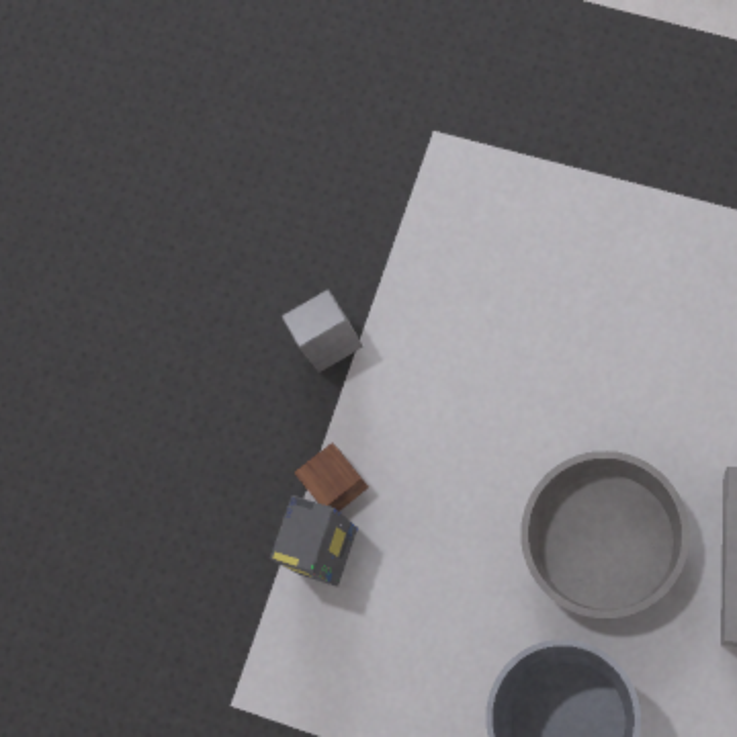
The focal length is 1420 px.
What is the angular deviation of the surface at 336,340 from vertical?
0 degrees

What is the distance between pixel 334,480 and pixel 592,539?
15.3 centimetres

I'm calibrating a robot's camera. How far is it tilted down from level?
72 degrees

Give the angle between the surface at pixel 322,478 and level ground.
0 degrees

